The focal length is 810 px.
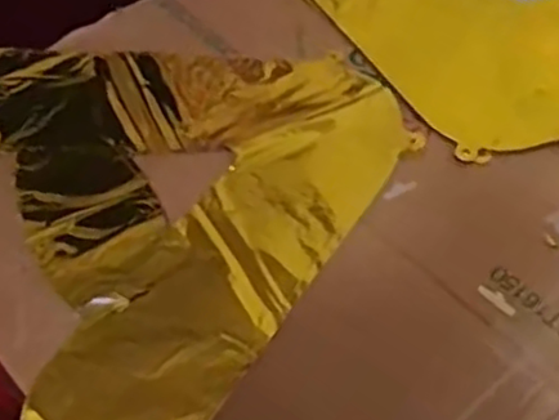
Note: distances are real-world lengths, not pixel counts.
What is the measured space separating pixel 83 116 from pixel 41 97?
48 mm

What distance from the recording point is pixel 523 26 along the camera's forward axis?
2.262 ft

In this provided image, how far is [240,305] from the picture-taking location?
53.4 centimetres

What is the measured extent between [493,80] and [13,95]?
388 millimetres

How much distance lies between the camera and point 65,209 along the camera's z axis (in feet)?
1.94

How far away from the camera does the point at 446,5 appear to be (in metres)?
0.71

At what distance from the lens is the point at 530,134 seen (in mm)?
616

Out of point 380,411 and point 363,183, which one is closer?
point 380,411

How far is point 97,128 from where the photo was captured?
0.64 m

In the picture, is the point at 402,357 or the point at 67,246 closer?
the point at 402,357

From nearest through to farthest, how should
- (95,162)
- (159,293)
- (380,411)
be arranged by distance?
(380,411)
(159,293)
(95,162)

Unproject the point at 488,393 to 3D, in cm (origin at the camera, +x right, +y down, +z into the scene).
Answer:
(12.6, 11.2, 50.0)

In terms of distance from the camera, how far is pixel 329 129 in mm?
629

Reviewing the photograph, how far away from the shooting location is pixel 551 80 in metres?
0.65

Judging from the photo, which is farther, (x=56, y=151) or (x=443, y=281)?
(x=56, y=151)

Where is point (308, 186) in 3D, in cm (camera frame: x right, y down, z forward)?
(2.0, -1.7, 58.9)

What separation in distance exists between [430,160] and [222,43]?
0.699 feet

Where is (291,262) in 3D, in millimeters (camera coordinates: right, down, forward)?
(8, 36, 557)

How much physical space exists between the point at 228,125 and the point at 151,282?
0.15m

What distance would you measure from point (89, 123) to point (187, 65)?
0.10 metres

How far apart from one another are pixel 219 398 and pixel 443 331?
0.15 meters

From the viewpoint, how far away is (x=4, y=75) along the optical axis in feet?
2.22

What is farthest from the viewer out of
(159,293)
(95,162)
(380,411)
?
(95,162)
